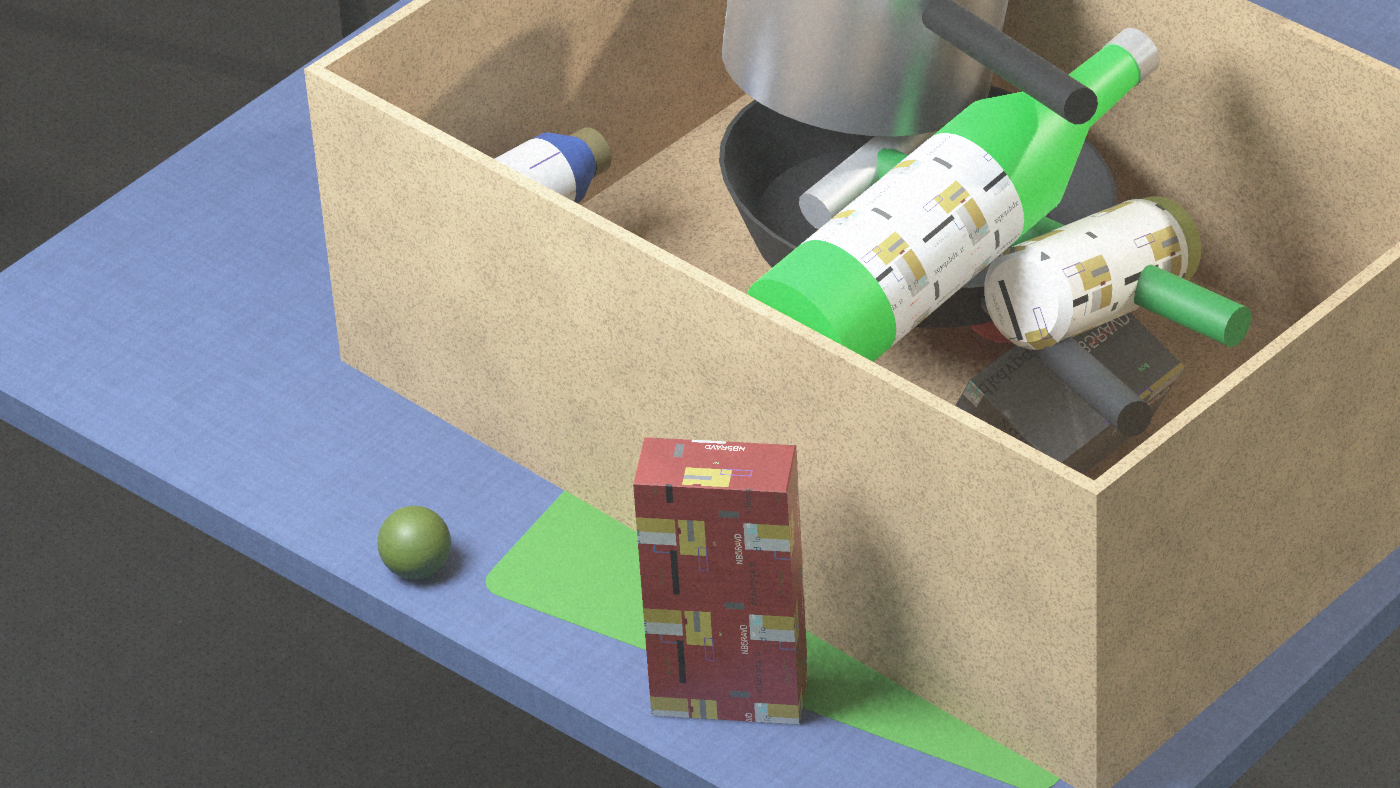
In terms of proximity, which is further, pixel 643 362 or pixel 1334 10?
pixel 1334 10

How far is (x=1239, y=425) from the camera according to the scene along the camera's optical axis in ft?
8.568

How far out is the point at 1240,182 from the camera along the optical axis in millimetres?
2936

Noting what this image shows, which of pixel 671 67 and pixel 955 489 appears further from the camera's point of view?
pixel 671 67

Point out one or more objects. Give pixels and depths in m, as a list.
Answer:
- box (722, 579): 2.662 m
- bottle (944, 211): 2.710 m

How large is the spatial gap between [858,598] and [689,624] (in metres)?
0.105

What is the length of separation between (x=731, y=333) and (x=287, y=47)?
212.6 cm

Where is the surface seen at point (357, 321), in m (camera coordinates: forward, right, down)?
(2.960, -0.208, -0.044)

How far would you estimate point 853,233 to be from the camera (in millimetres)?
2694

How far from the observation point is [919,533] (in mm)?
2657

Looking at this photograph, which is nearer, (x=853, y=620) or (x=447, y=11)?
(x=853, y=620)

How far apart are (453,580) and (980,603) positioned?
34.9cm

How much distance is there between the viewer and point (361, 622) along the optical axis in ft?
13.435

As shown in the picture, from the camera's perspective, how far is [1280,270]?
116.20 inches

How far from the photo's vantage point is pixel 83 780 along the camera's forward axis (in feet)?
13.004

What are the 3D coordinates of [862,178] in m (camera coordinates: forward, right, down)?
(2.907, 0.097, -0.128)

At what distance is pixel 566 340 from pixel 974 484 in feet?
1.037

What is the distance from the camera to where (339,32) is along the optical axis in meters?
4.764
